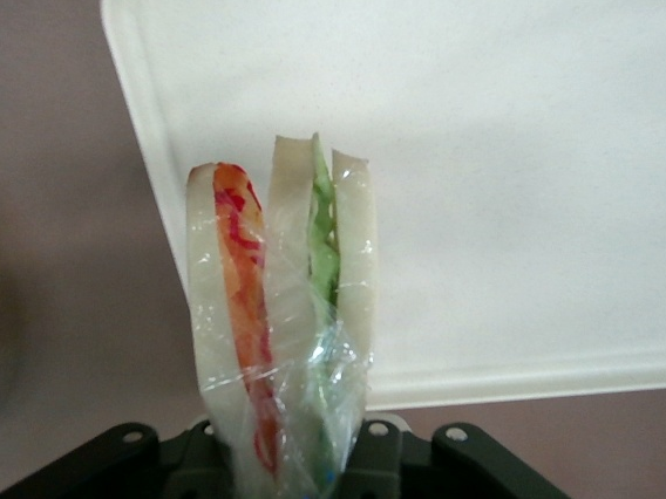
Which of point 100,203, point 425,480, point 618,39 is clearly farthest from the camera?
point 100,203

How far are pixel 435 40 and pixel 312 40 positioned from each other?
0.058m

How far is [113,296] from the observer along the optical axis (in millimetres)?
284

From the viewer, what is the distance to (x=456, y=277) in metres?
0.263

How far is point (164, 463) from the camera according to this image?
106mm

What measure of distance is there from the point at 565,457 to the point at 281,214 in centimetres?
30.3

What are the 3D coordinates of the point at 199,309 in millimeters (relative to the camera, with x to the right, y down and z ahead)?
(-34, 16, 118)

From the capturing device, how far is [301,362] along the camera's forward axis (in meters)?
0.120

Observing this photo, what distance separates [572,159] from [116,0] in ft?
0.778

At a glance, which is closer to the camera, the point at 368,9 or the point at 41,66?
the point at 368,9

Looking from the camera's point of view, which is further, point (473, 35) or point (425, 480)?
point (473, 35)

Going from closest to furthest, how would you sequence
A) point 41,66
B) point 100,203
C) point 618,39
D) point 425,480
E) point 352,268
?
point 425,480, point 352,268, point 618,39, point 41,66, point 100,203

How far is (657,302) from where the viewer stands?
10.38 inches

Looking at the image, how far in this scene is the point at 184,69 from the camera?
0.225 metres

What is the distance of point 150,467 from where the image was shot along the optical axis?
0.349 ft

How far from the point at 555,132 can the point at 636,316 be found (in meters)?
0.128

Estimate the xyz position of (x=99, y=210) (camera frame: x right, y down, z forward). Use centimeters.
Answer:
(-13.4, -2.2, 26.1)

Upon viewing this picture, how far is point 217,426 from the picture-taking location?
0.380ft

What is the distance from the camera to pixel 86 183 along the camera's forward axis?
0.254 m

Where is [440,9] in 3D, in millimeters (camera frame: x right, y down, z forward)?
(50, -111, 208)

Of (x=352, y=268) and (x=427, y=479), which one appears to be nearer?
(x=427, y=479)

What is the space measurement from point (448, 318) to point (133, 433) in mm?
201

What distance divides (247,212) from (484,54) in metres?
0.153
